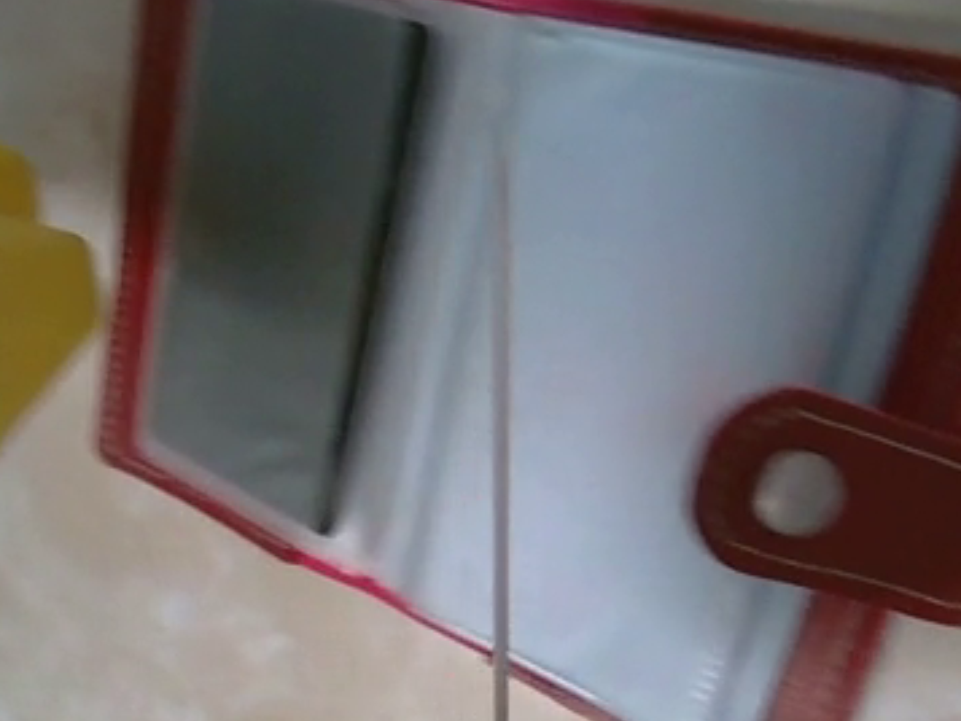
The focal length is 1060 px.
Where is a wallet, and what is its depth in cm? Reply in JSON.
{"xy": [752, 232], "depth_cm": 14.2}
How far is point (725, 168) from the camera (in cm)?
14.2
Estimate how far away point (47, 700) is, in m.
0.263
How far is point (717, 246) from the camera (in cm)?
14.4
